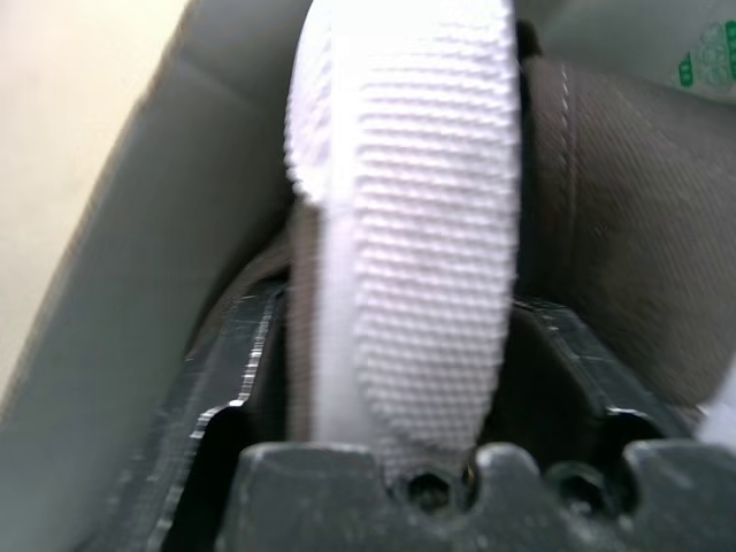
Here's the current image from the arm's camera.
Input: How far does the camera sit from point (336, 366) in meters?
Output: 0.060 meters
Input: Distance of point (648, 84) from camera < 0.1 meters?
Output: yes
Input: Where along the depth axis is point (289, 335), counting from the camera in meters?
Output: 0.068 meters
